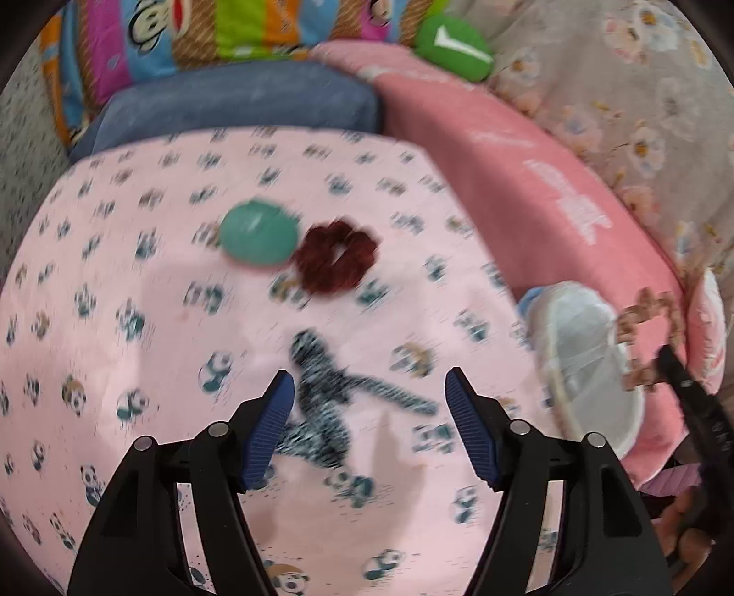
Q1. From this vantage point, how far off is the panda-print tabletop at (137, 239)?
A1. approx. 8.4 in

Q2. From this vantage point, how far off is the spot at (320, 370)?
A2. approx. 8.1 in

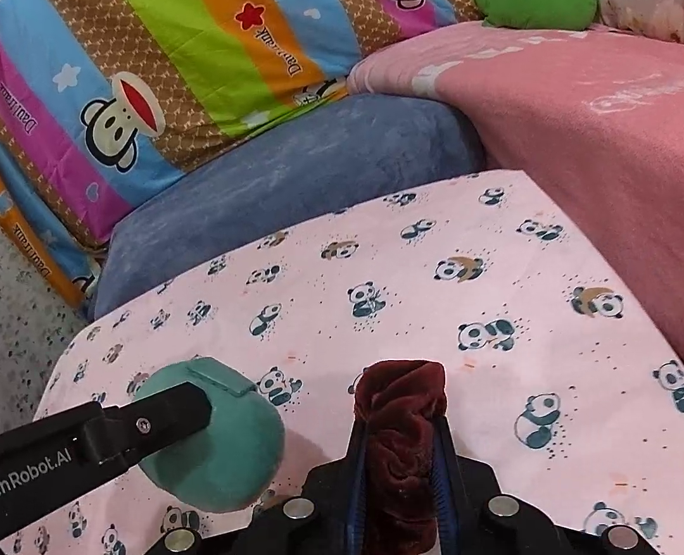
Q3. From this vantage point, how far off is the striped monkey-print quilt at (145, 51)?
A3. approx. 26.5 in

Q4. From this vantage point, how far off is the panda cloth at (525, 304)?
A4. approx. 9.0 in

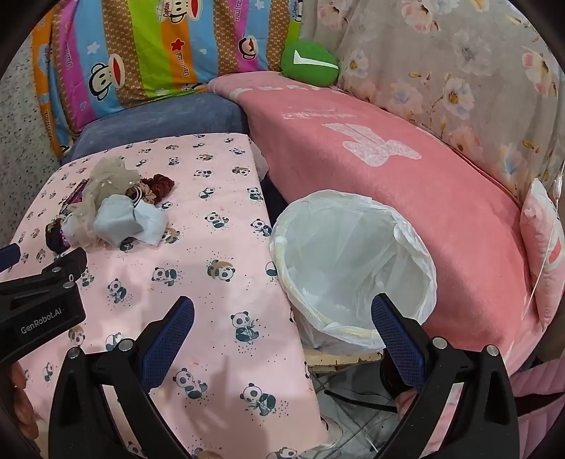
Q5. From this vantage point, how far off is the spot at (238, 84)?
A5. approx. 32.0 in

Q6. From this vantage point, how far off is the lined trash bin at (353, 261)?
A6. approx. 17.9 in

